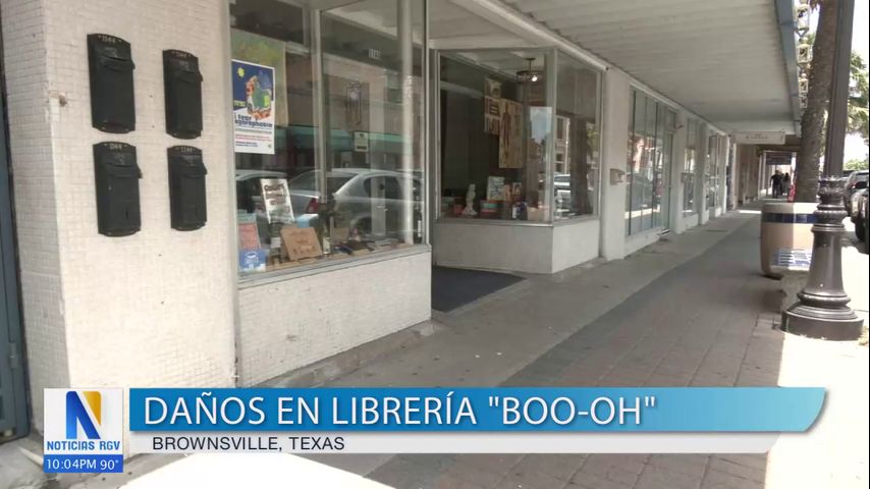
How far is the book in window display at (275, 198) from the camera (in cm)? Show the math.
Opposite edges: (272, 178), (281, 223)
True size ≈ 34.3 cm
Size in the image = √((281 - 272)² + (223 - 178)²) = 46 px
Focal length ≈ 610 px
Depth = focal length × true size / size in the image = 610 × 34.3 / 46 = 454.8 cm
